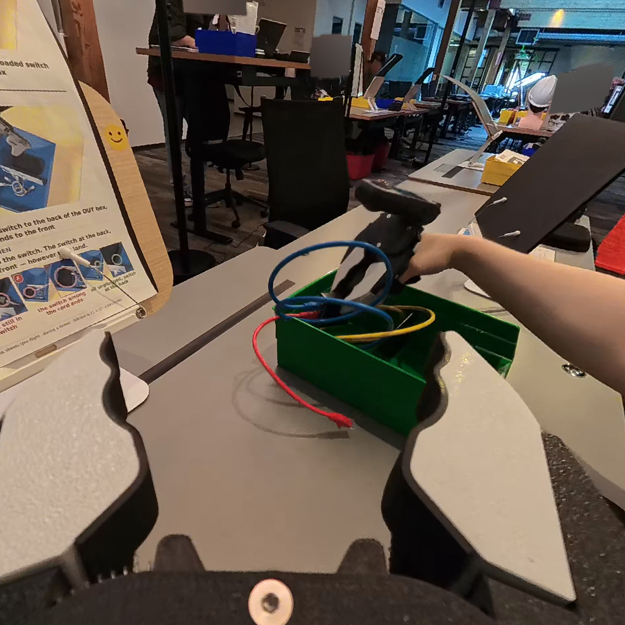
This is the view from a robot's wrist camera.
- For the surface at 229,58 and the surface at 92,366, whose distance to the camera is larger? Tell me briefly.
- The surface at 229,58 is the farther one.
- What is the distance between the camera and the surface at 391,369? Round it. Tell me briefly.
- 44 cm or so.
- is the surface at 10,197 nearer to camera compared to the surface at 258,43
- yes
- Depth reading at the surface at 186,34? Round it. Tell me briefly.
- The surface at 186,34 sits about 255 cm away.
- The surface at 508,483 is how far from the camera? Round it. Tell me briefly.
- I'd estimate 7 cm.
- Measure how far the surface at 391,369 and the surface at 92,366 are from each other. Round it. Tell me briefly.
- I'd say 38 cm.
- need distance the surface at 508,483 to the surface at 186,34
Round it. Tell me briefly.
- roughly 322 cm
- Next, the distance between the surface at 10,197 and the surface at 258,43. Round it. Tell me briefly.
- Estimated: 278 cm.
